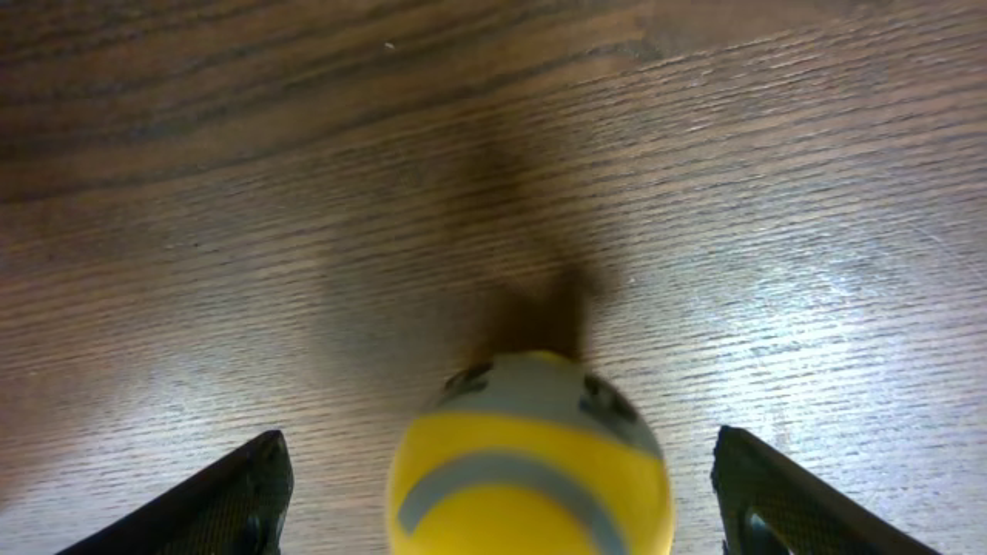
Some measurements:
Distance, please: fingertips to the yellow-and-grey toy at pixel (529, 475). Use cm. -> 1.1
